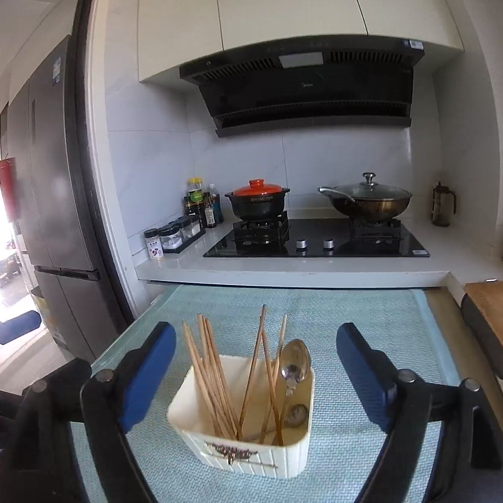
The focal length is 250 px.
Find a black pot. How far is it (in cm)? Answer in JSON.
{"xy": [253, 208], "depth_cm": 90.5}
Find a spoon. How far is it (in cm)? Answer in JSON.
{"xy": [296, 357], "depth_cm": 27.9}
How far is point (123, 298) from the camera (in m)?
0.844
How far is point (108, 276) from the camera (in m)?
0.827
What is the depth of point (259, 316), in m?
0.607
